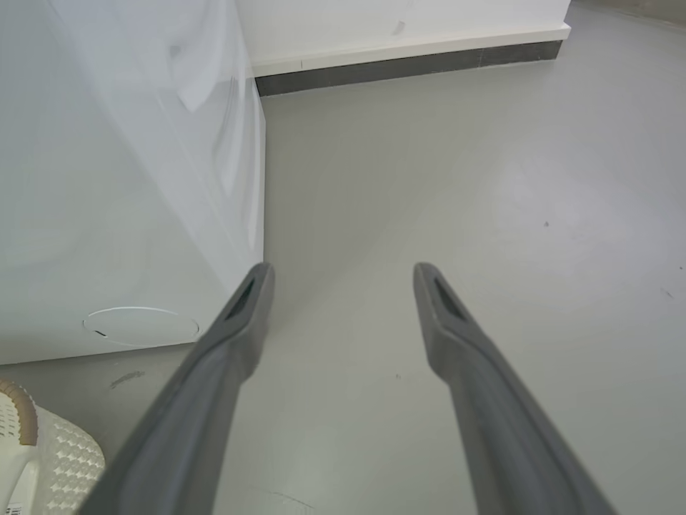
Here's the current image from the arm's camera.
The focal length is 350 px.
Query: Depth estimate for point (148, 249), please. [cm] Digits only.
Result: 27.6
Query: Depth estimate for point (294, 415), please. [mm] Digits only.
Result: 413
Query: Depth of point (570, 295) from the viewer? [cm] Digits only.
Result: 47.7
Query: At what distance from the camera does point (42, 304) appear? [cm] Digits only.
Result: 32.1
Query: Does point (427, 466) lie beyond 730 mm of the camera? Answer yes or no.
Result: no
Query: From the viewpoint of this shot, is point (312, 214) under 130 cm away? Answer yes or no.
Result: yes
